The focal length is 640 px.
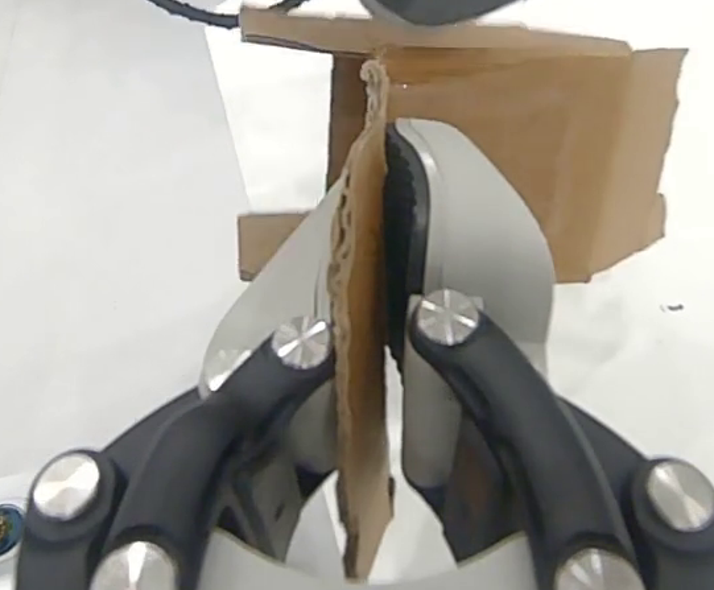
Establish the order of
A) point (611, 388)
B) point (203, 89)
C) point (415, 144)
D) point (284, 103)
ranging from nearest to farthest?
point (415, 144) → point (611, 388) → point (284, 103) → point (203, 89)

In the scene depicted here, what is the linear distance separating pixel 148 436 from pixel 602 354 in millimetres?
313

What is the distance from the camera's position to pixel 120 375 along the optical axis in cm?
117.6

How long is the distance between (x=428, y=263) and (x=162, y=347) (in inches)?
45.62

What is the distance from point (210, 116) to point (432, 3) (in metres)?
1.503

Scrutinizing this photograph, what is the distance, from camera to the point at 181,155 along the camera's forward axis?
4.858 feet

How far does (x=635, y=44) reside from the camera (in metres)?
0.472

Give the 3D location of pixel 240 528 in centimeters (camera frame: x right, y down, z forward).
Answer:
(-1.3, 2.7, 7.9)

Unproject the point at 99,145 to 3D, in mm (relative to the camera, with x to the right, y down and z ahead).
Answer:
(-632, -369, 1535)

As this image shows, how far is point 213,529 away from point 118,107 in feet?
5.707

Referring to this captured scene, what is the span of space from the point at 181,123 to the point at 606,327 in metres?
1.387

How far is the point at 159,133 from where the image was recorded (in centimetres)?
153.5

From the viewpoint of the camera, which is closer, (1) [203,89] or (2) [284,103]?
(2) [284,103]

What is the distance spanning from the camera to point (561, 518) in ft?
0.223

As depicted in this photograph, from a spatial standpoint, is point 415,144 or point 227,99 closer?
point 415,144

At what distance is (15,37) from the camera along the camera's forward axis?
1.901 meters

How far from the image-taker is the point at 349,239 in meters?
0.102

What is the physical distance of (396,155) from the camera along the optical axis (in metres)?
0.106

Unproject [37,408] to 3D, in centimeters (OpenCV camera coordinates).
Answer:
(-56.0, 20.1, 116.5)

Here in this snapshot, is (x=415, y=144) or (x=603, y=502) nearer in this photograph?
(x=603, y=502)

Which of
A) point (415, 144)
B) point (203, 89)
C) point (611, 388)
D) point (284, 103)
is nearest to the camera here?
point (415, 144)

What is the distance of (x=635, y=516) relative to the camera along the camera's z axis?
7.2 centimetres

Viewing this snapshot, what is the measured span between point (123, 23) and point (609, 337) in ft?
6.351
